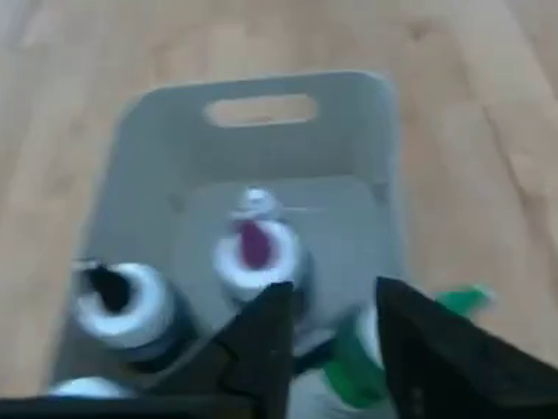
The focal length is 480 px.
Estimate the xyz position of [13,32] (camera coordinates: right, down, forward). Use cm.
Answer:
(-23.8, -15.9, 42.8)

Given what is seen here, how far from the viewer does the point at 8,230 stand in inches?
12.25

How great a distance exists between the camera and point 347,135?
0.856ft

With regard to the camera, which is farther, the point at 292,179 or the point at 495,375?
the point at 292,179

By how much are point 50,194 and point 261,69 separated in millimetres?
173

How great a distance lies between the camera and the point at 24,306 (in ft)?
0.918

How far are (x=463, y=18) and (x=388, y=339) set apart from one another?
0.328m

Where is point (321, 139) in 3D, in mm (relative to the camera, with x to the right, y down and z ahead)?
(24, -39, 268)

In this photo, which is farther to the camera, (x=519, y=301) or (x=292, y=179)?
(x=292, y=179)

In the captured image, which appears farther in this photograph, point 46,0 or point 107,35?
point 46,0

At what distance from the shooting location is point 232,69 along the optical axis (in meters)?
0.360

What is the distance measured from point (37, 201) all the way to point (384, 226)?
0.228m

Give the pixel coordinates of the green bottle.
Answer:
[349,365]

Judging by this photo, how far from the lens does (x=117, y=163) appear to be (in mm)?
239

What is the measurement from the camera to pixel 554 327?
0.749 feet

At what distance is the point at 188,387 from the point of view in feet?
0.198

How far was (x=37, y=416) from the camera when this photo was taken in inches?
1.42

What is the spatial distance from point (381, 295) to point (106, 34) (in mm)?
389
